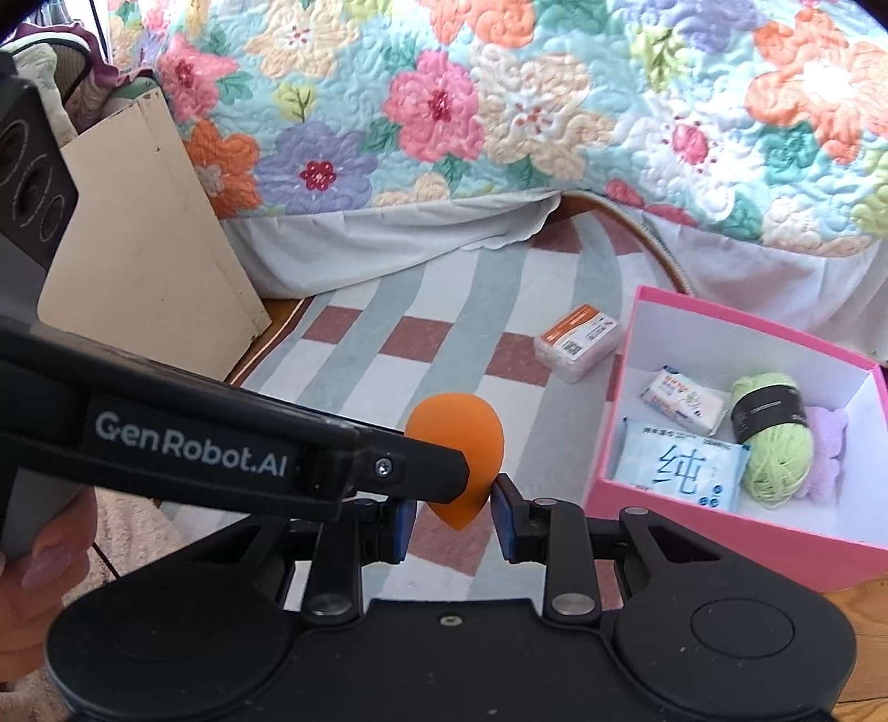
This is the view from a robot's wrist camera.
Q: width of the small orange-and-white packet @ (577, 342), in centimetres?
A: Approx. 6.1 centimetres
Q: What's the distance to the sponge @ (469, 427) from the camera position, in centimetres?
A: Approx. 14.2 centimetres
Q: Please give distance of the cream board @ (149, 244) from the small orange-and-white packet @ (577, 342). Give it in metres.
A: Approx. 0.496 metres
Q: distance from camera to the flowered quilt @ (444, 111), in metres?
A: Approx. 0.417 metres
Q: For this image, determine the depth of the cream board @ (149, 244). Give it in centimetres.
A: Approx. 36.2 centimetres
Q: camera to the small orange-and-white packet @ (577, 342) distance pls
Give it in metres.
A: Approx. 0.415 metres
